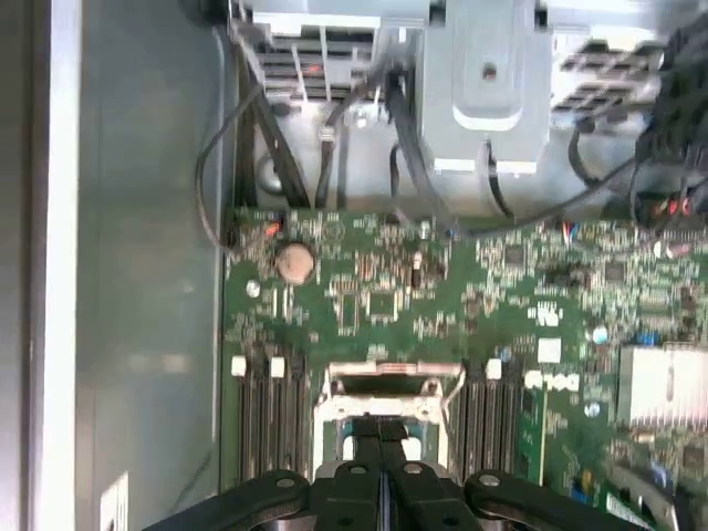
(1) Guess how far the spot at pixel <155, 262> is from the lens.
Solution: 16.5 cm
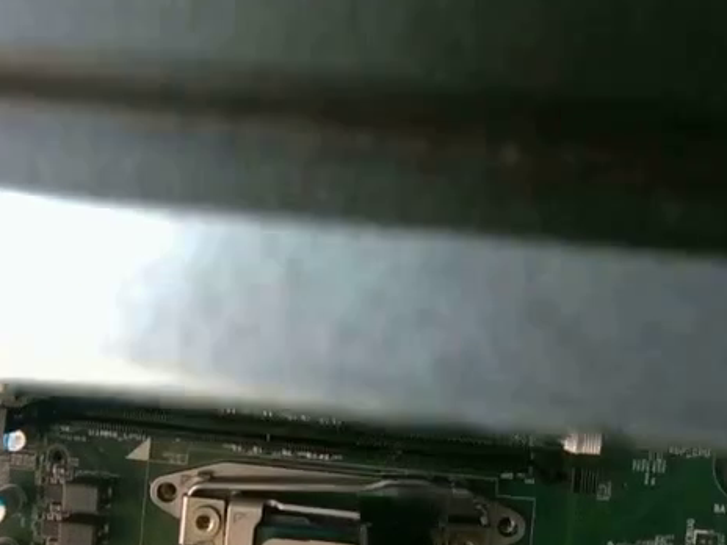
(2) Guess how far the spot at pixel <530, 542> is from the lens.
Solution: 16.9 cm
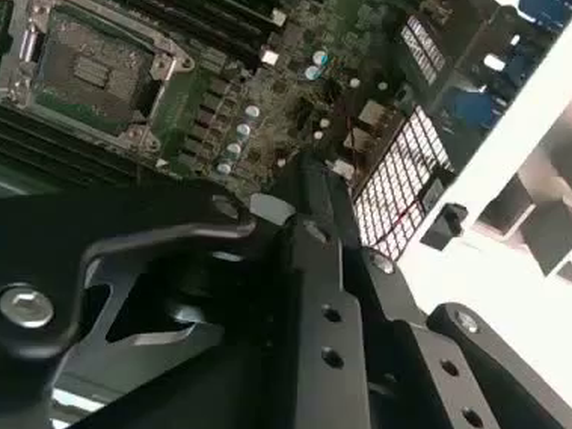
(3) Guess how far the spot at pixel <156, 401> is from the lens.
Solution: 7.2 cm
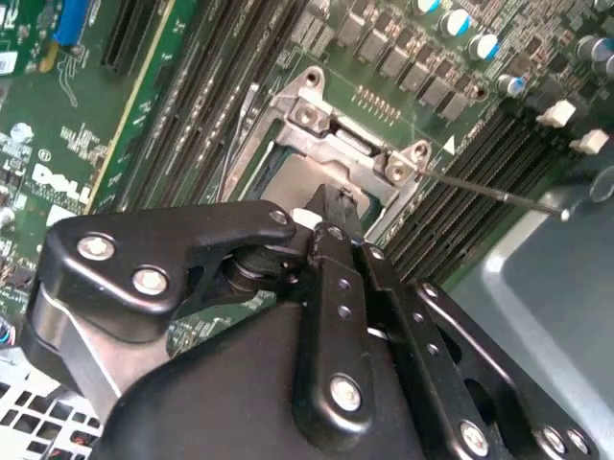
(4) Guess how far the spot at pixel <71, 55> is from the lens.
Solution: 14.7 cm
